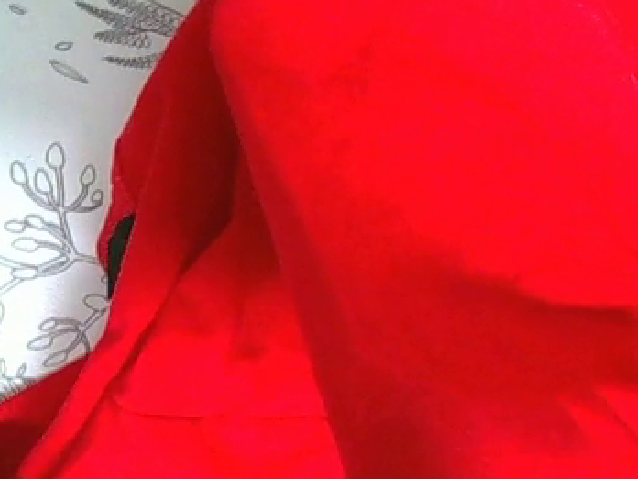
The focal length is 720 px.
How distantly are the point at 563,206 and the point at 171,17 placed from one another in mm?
117

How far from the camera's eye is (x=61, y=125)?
191 mm

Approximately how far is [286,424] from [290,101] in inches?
3.34

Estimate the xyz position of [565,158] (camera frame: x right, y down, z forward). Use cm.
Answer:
(7.0, -2.3, 19.9)

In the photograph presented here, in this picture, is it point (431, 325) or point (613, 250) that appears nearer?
point (431, 325)

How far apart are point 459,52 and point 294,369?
0.301 ft

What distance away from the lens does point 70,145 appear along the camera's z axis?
0.19m

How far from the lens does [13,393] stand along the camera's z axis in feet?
0.62

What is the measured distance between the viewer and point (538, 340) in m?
0.19

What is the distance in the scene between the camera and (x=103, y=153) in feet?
0.63

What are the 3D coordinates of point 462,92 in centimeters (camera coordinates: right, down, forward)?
(3.7, -3.8, 18.5)

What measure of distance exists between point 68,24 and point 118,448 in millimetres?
105

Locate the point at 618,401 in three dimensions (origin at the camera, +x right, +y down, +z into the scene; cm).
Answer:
(8.3, 4.5, 18.7)

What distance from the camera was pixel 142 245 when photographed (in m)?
0.17

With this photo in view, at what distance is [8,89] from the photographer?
18.8cm

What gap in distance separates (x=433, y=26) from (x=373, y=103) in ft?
0.08

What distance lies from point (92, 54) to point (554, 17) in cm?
12.1

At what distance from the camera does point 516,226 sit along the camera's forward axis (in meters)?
0.19

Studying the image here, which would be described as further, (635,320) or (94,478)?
(635,320)

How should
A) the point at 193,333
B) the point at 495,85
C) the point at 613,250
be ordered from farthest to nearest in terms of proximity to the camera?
the point at 613,250 > the point at 495,85 > the point at 193,333

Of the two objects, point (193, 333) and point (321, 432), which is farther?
point (321, 432)

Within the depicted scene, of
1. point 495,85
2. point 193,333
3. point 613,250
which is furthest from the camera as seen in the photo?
point 613,250

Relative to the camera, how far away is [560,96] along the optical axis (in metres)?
0.20
